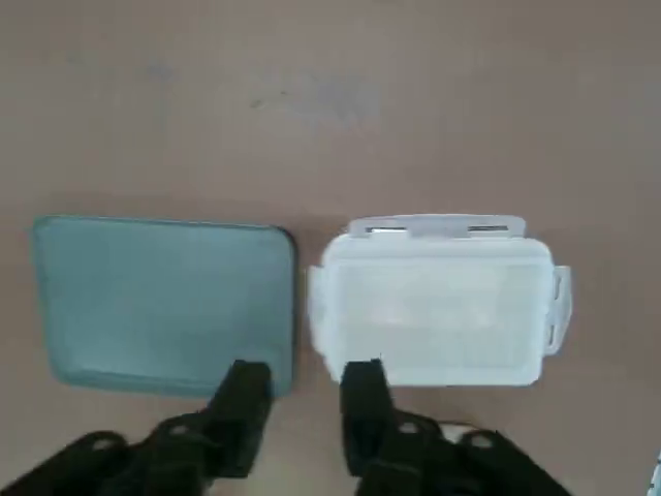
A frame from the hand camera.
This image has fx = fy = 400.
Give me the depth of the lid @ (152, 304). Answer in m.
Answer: 0.537
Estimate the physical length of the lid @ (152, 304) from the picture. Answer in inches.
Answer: 13.9
